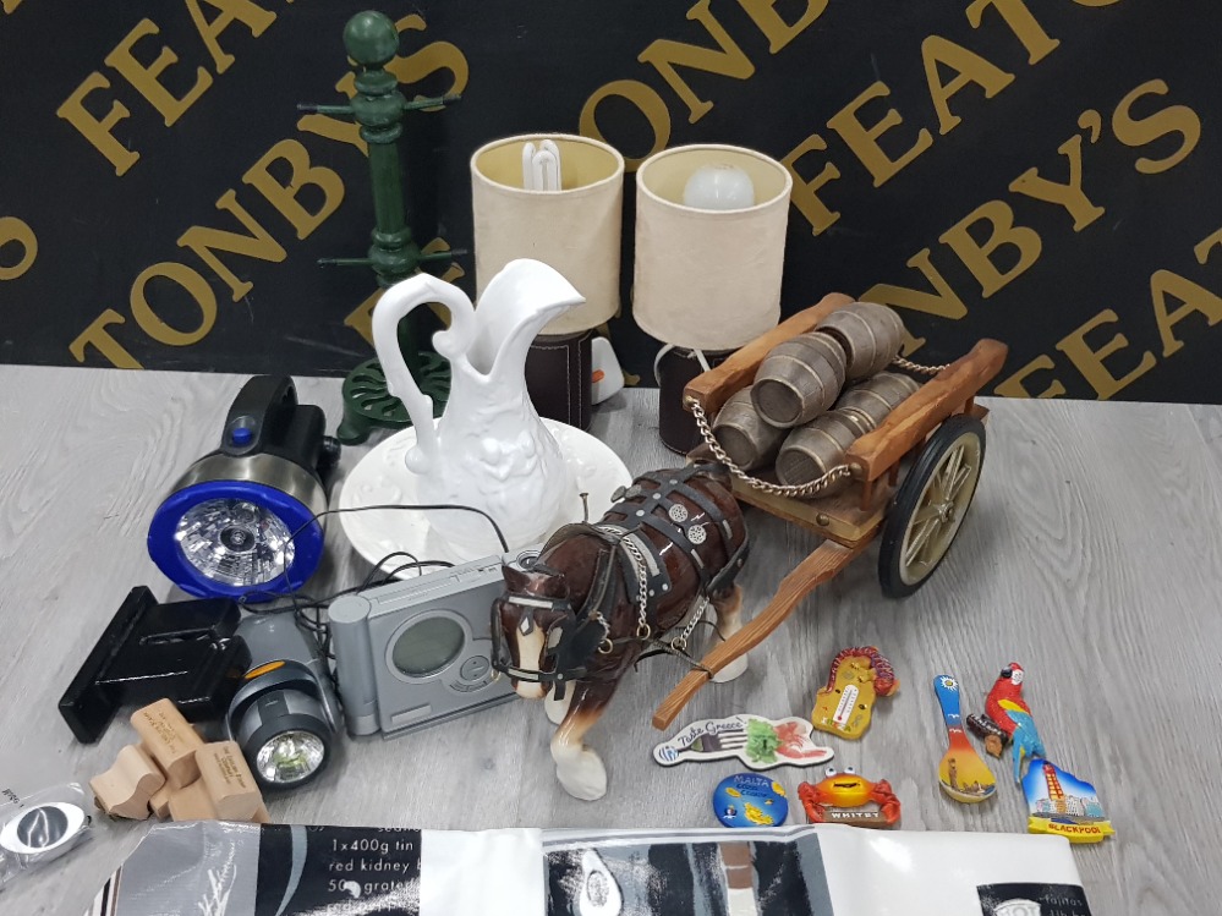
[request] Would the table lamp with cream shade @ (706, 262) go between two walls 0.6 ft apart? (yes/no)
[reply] yes
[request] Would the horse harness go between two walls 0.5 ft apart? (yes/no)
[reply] yes
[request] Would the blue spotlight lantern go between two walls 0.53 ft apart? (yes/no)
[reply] yes
